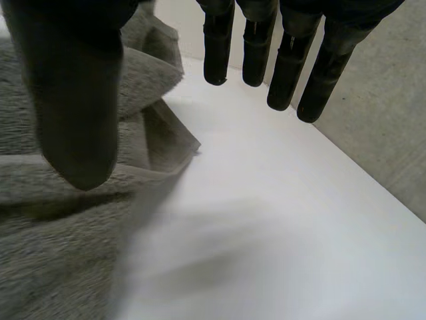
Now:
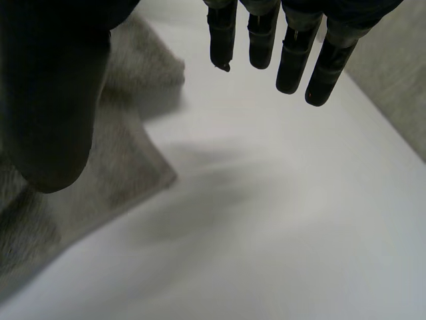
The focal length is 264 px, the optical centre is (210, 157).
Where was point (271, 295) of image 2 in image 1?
out of view
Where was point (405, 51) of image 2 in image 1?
[407, 135]
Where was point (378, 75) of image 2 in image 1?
[384, 159]
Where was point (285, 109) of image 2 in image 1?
[291, 221]
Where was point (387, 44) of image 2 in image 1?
[386, 128]
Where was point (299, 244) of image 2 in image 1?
out of view
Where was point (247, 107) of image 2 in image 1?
[246, 230]
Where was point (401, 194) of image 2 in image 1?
out of view
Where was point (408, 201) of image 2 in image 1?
out of view
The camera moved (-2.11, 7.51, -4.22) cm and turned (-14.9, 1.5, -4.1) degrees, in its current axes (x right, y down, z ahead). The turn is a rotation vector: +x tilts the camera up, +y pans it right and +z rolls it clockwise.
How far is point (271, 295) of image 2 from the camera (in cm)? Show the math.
Match in image 1: out of view, so can't triangulate
Estimated depth ≈ 22.0 cm
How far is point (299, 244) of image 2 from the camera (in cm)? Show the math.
Match in image 1: out of view, so can't triangulate
Estimated depth ≈ 26.4 cm
